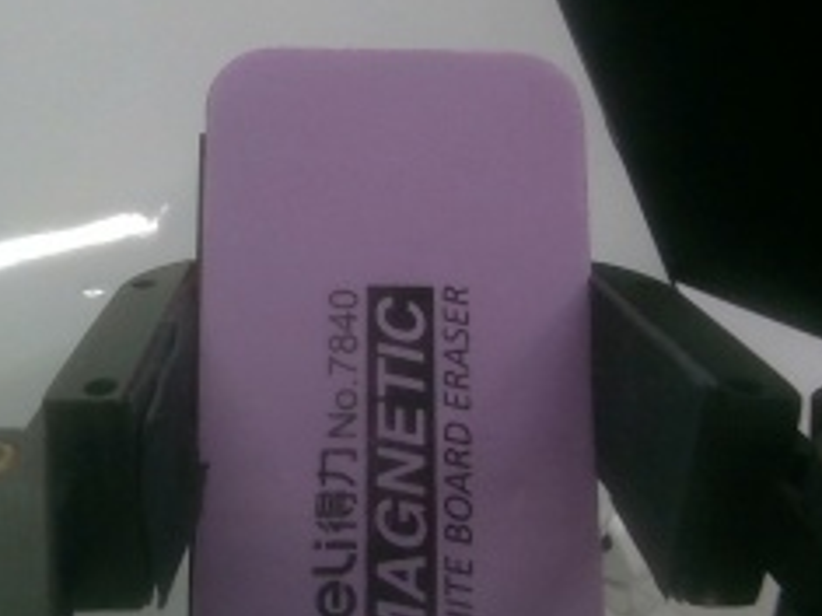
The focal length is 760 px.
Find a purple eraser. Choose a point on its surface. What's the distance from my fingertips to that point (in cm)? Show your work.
Where the fingertips would meet: pixel (384, 316), depth ~ 11.2 cm
Purple eraser: pixel (393, 561), depth ~ 9.1 cm
Forward = object depth - fingertip depth = 9.1 - 11.2 = -2.1 cm
Right of the fingertips ~ -0.1 cm
Down from the fingertips ~ 2.8 cm
Distance = sqrt(forward**2 + right**2 + down**2) = sqrt((-2.1)**2 + (-0.1)**2 + 2.8**2) = 3.5 cm
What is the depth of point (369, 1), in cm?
27.1
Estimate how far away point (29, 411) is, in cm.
16.1
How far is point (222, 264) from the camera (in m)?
0.10
